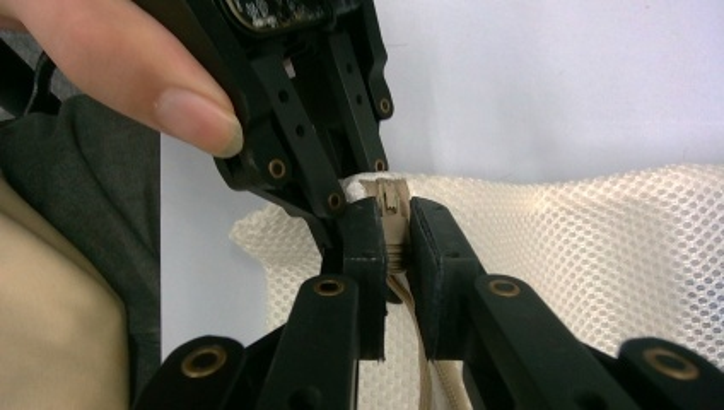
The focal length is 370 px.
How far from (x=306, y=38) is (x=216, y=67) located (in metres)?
0.04

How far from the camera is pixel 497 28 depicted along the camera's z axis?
0.20 meters

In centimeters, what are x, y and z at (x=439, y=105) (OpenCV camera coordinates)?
(3.9, -4.9, 18.5)

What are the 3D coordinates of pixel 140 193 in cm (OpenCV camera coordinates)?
(-14.9, -0.7, 25.0)

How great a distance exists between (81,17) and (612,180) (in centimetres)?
18.5

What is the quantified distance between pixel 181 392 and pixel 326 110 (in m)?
0.10

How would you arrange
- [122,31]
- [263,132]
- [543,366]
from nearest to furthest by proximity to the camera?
[543,366] → [122,31] → [263,132]

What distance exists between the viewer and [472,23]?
0.20 m

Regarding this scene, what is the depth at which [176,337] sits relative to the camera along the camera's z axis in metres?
0.16

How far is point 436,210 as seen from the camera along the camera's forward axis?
97mm

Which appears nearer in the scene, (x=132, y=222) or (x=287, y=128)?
(x=287, y=128)

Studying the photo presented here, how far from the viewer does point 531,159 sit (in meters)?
0.18

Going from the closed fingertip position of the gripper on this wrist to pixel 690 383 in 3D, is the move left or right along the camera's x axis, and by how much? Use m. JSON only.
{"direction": "right", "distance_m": 0.037}

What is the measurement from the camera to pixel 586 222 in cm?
16.0

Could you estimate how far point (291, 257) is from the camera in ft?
0.52

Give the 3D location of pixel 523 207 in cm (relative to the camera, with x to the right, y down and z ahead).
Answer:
(7.2, 0.1, 16.5)

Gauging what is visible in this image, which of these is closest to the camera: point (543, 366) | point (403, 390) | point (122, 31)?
point (543, 366)

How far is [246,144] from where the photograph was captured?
3.81 inches

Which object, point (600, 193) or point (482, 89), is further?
point (482, 89)

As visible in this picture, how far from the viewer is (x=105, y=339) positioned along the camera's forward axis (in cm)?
21.8

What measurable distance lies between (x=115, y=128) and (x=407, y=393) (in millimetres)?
254

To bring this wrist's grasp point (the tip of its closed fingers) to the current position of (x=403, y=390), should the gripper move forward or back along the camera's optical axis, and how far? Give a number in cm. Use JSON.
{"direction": "forward", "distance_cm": 3.5}

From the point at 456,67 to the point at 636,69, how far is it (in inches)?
3.84

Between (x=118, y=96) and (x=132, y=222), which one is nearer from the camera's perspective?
(x=118, y=96)

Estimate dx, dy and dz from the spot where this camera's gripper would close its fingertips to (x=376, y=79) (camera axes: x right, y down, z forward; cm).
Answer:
(-0.3, -5.3, 2.5)

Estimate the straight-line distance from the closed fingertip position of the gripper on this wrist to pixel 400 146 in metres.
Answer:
0.08

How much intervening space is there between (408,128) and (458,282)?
0.392 ft
